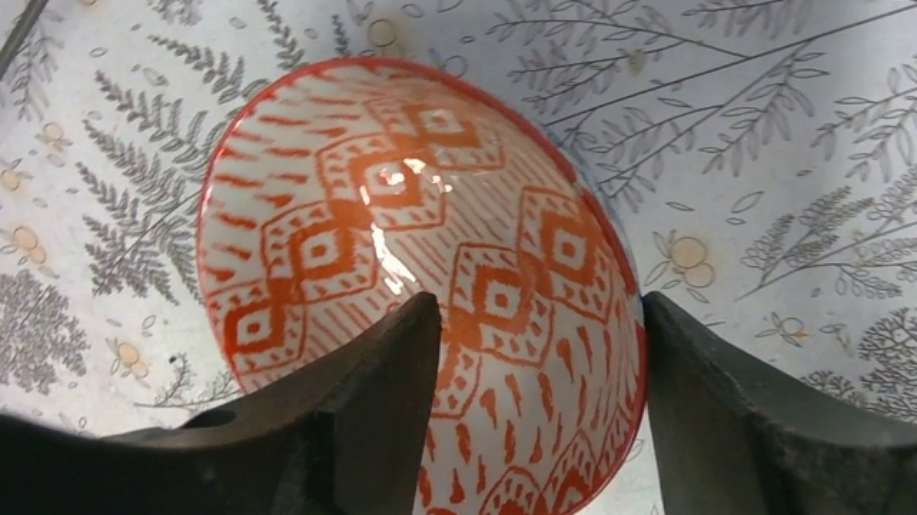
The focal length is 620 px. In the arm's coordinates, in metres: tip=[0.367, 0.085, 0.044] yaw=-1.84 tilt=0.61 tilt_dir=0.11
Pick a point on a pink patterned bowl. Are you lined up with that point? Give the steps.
Pink patterned bowl: at (339, 248)
Where the gripper would land if lowered straight down: (537, 306)
Error right in the picture ≈ -0.052 m
Error up in the picture ≈ 0.012 m
Picture right, in the arm's axes = (cos(yaw), sin(yaw)) = (cos(-1.84), sin(-1.84)) = (-0.266, -0.964)
Picture up, in the arm's axes = (-sin(yaw), cos(yaw)) = (0.964, -0.266)
Move = error right · picture right + error up · picture up = -0.052 · (-0.266, -0.964) + 0.012 · (0.964, -0.266) = (0.025, 0.047) m
New position = tip + move = (0.367, 0.085) + (0.025, 0.047) = (0.392, 0.132) m
Length of the move = √(0.025² + 0.047²) = 0.053 m
Lined up (within 0.02 m)? 0.053 ≥ 0.02, so no
